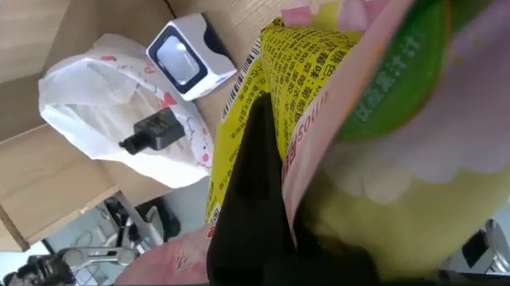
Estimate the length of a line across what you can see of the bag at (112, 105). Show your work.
Actual size ≈ 31.2 cm
Opposite edges: (70, 58), (184, 186)
Size in pixels = sqrt((184 - 70)^2 + (186 - 58)^2) = 171 px
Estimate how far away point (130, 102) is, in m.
0.674
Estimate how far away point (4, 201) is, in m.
0.767
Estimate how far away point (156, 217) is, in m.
2.110
